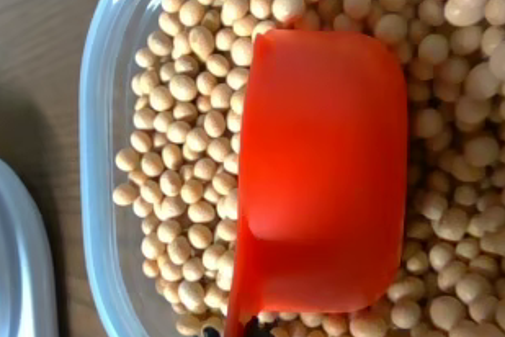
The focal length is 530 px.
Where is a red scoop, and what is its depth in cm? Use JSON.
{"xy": [324, 151], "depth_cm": 9.4}
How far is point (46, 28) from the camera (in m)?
0.297
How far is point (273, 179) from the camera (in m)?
0.093
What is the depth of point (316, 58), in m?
0.101
